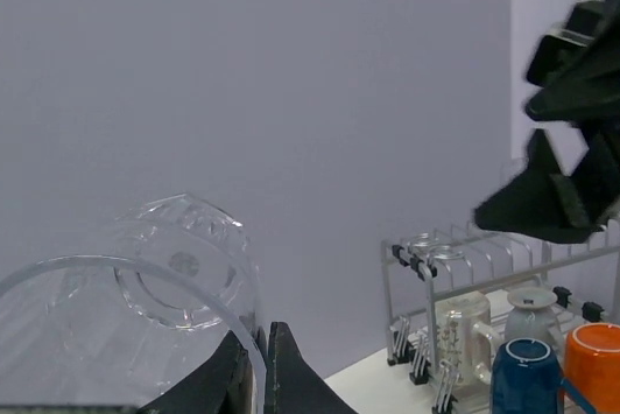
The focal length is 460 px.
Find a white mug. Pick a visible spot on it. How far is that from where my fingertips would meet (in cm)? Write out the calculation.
Where the fingertips would meet: pixel (263, 331), depth ≈ 14.9 cm
White mug: pixel (467, 338), depth ≈ 62.9 cm
Ahead = object depth - fingertip depth = 62.9 - 14.9 = 48.0 cm
Right of the fingertips ≈ 26.4 cm
Down from the fingertips ≈ 6.8 cm
Straight-line distance = √(ahead² + right² + down²) = √(48.0² + 26.4² + 6.8²) = 55.2 cm
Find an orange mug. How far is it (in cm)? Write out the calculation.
Pixel: (605, 355)
Opposite edges: (599, 323), (614, 413)
Apparent span = √((614 - 599)² + (413 - 323)²) = 91 px
True span ≈ 11.2 cm
Depth = focal length · true span / apparent span = 460 · 11.2 / 91 = 56.6 cm
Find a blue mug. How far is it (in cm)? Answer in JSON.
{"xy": [528, 384], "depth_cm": 51.9}
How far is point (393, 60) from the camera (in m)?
0.717
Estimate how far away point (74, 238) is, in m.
0.568
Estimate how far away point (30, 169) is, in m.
0.528
